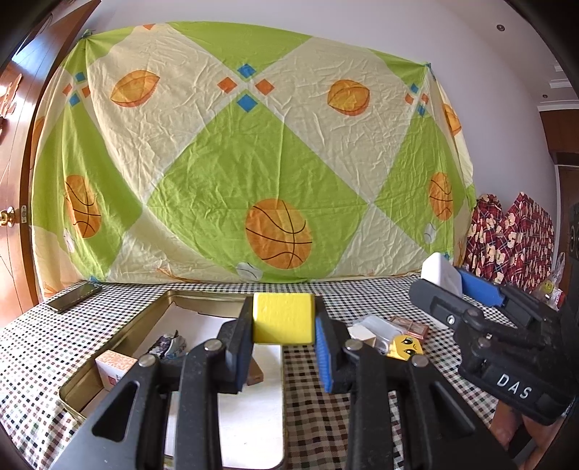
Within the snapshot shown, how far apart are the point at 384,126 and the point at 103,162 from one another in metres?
0.750

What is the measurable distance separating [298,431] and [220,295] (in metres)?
0.253

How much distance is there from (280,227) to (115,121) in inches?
19.61

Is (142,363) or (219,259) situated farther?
(219,259)

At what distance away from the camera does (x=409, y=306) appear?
0.412m

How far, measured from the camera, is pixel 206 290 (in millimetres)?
477

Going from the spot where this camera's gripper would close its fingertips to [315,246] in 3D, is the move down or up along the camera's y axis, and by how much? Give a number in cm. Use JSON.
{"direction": "up", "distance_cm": 3.7}

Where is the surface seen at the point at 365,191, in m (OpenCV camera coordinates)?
(0.209, -0.142, 0.523)

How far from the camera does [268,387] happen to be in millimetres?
204

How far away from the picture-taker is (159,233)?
0.457 metres

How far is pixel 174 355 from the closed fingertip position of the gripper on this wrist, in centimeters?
16.4

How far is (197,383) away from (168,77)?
60.6 centimetres

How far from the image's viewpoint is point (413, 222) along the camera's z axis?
0.570 meters

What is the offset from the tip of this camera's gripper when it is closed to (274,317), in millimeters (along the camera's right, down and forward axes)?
(-4, -2, -31)

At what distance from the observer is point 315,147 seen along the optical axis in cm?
47.9

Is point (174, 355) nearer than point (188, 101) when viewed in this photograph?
Yes

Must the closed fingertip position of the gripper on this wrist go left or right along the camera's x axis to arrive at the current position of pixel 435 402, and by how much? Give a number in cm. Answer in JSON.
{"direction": "right", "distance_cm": 5.2}

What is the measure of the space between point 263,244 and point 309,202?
0.473 feet

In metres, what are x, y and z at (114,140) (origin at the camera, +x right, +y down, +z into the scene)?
(-0.401, -0.254, 0.367)

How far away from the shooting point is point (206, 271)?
505 millimetres

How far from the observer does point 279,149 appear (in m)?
0.462

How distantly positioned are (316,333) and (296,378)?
174mm

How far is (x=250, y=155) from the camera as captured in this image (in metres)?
0.451

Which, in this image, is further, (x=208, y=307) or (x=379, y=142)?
(x=379, y=142)

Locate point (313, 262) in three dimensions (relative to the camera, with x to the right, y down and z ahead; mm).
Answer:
(73, 37, 526)

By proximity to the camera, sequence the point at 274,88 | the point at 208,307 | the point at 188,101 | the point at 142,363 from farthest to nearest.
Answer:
the point at 274,88 > the point at 188,101 > the point at 208,307 > the point at 142,363

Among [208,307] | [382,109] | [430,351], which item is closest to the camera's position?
[430,351]
